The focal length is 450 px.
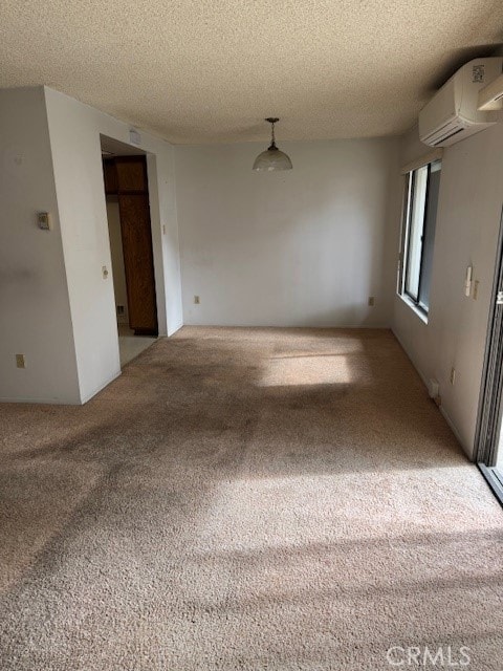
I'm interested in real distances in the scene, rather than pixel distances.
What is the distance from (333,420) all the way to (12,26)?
2849mm

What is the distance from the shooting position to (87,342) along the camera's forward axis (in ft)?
11.8

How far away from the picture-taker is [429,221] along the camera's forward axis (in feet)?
13.9

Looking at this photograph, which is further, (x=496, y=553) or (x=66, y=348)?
(x=66, y=348)

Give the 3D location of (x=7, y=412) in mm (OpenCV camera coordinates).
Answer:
(-1860, 588, 3410)

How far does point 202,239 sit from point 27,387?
10.1 ft

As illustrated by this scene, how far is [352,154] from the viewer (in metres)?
5.39

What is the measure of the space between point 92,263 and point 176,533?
237 centimetres

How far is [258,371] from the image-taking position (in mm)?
4262

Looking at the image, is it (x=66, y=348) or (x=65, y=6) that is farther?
(x=66, y=348)

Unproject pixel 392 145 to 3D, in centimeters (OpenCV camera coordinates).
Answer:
(167, -226, 530)

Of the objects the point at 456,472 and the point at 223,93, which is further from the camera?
the point at 223,93

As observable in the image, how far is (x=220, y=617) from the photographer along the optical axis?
5.36 feet

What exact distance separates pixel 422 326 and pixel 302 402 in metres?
1.38

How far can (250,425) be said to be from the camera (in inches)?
124

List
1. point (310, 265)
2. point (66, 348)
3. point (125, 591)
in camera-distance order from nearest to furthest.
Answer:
point (125, 591)
point (66, 348)
point (310, 265)

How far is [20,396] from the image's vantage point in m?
3.61

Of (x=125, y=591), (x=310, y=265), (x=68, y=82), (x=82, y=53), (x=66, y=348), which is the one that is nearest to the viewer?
(x=125, y=591)

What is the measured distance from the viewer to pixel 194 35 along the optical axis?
2.09 meters

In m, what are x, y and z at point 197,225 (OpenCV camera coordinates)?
(-0.71, -1.43, 5.85)

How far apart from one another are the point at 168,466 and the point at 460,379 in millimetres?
1924

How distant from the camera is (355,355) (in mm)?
4684

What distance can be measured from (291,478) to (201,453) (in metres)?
0.61
